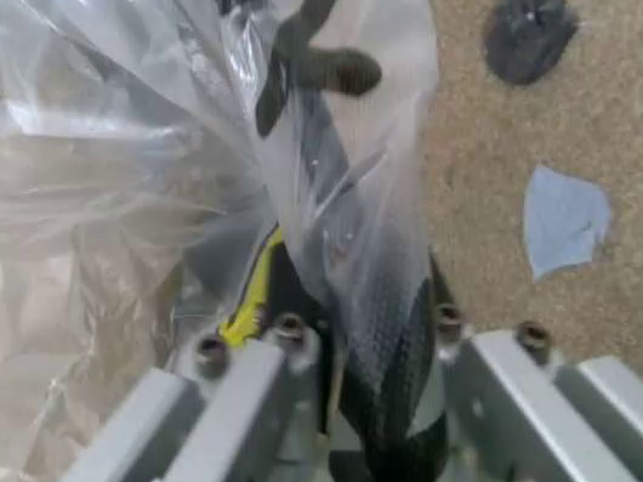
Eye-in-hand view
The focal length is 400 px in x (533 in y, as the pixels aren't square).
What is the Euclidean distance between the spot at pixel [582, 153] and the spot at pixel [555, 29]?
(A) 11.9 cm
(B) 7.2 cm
(B)
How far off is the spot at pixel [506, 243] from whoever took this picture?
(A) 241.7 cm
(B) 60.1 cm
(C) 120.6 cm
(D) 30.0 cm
(D)
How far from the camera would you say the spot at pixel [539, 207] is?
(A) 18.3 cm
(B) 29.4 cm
(B)
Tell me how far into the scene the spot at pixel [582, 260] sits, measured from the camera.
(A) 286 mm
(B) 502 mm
(A)
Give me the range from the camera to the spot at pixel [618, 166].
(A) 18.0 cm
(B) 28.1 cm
(B)
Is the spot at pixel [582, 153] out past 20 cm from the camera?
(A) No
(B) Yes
(B)
